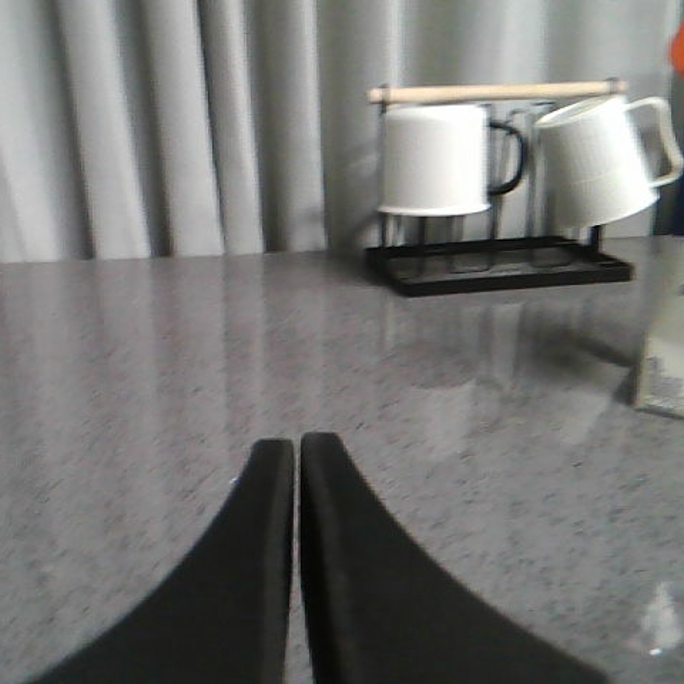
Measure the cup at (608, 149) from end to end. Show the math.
True span ≈ 10.4 cm
Endpoints: (596, 99), (626, 216)
Apparent span = √((626 − 596)² + (216 − 99)²) = 121 px
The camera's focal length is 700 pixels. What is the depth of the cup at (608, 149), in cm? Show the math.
Depth = focal length × true span ÷ apparent span = 700 × 10.4 ÷ 121 = 60.2 cm
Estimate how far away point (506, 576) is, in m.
0.287
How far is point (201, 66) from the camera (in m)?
0.707
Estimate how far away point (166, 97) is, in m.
0.707
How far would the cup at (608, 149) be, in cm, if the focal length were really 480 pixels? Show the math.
Depth = focal length × true span ÷ apparent span = 480 × 10.4 ÷ 121 = 41.3 cm
